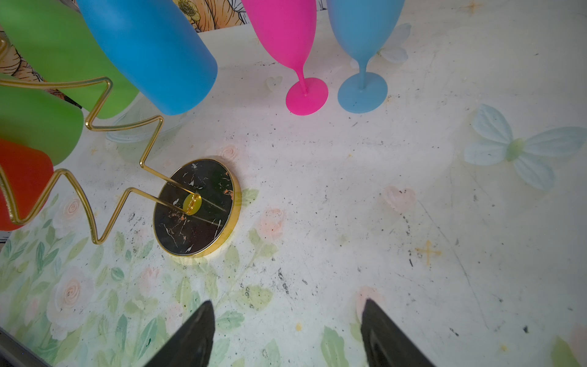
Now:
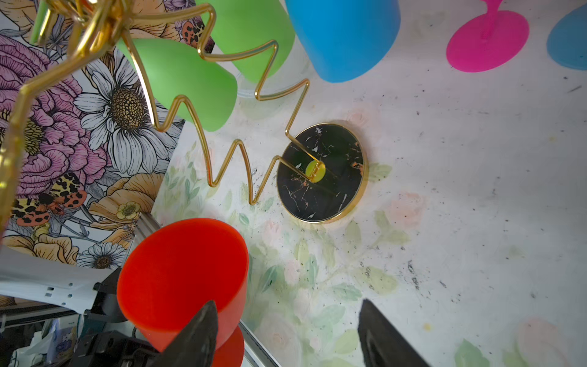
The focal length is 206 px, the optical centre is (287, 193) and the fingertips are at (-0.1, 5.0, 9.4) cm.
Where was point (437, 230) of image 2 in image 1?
[295, 236]
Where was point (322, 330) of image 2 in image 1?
out of view
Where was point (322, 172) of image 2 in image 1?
[199, 204]
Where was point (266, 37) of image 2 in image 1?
[96, 73]
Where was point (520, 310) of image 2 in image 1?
[354, 285]
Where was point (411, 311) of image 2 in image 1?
[286, 317]
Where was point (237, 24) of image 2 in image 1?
[58, 57]
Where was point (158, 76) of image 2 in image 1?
out of view
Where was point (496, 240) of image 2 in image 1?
[332, 233]
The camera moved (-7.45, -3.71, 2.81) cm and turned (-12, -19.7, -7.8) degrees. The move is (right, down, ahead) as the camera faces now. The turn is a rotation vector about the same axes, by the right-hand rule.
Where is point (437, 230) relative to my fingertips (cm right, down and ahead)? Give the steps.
Match in image 1: (295, 236)
Lens distortion: small
Corrected for the turn = (295, 236) rotated by (12, 19.7, 7.8) degrees = (365, 199)
Disparity in x = 365 - 437 = -72 px
Pixels from centre = 365 - 287 = 78 px
Depth = (focal length × move right - pixels from centre × move ahead) / disparity = (206 × (-7.45) - 78 × 2.81) / (-72) = (-1534.7 - 219.18) / (-72) = -1753.88 / (-72) = 24.4 cm
Right of the camera ≈ 17.8 cm
Down from the camera ≈ 4.0 cm
From the fingertips = (right, down, depth) - fingertips = (17.8, 4.0, 24.4) - (-0.1, 5.0, 9.4) = (17.9, -1.0, 15.0) cm
Would the fingertips close on that exact spot? no
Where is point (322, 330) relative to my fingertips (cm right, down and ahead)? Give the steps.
Match in image 1: out of view, so can't triangulate
Depth ≈ 29.7 cm
Right of the camera ≈ 5.0 cm
Down from the camera ≈ 18.3 cm
From the fingertips = (right, down, depth) - fingertips = (5.0, 18.3, 29.7) - (-0.1, 5.0, 9.4) = (5.1, 13.3, 20.3) cm
Would the fingertips close on that exact spot? no
